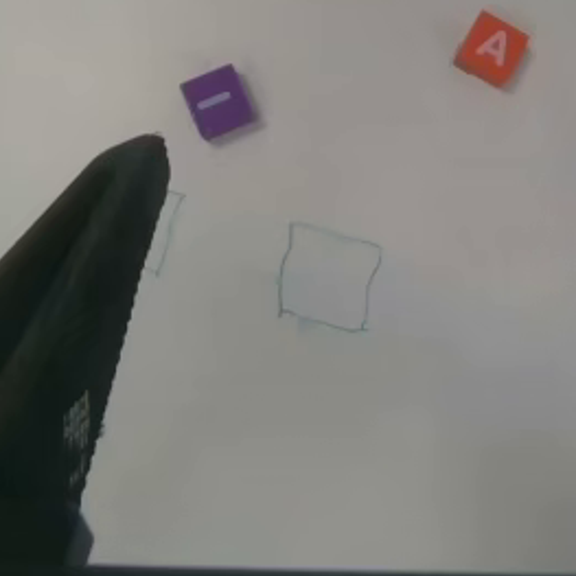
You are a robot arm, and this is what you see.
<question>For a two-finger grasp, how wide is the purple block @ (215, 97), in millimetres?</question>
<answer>29</answer>
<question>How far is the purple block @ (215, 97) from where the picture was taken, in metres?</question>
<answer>0.37</answer>
